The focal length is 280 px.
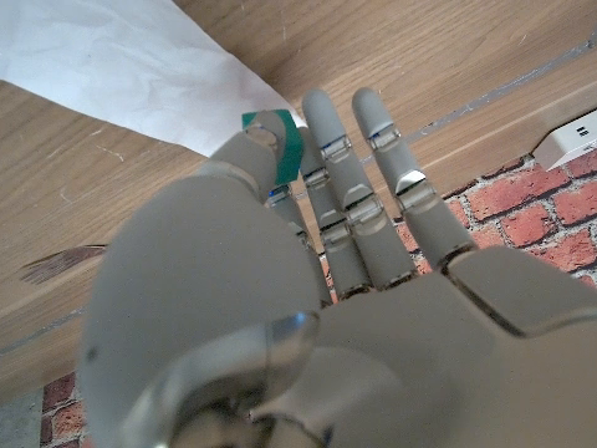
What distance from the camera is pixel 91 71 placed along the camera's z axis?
158mm

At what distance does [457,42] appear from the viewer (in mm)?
216

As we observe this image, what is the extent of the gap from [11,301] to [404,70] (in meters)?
0.462

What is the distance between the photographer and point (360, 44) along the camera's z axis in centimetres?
19.1

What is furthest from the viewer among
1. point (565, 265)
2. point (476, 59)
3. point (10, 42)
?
point (565, 265)

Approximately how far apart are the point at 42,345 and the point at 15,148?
44.5cm

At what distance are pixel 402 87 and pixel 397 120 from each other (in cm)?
4.2

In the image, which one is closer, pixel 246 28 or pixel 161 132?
pixel 246 28

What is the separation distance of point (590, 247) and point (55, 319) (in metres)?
0.853

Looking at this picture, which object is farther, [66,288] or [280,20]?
[66,288]

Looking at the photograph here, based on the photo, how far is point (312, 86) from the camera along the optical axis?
210mm

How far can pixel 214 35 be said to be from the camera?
0.530 feet

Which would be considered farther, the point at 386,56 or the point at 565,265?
the point at 565,265

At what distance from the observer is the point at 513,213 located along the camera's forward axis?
492mm

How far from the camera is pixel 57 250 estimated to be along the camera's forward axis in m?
0.284

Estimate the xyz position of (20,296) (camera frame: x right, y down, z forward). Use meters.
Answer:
(-0.304, 0.074, 0.335)

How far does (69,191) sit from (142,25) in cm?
14.0

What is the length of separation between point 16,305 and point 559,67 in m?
0.666

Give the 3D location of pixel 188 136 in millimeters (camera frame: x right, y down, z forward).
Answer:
(-78, -58, 210)

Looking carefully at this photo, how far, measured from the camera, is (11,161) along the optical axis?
0.190m

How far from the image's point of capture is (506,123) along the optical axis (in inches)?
14.51

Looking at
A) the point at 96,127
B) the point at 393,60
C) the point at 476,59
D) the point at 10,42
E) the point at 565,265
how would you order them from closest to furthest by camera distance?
the point at 10,42
the point at 96,127
the point at 393,60
the point at 476,59
the point at 565,265

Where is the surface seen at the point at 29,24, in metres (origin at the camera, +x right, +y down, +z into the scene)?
(-0.116, -0.079, 0.135)
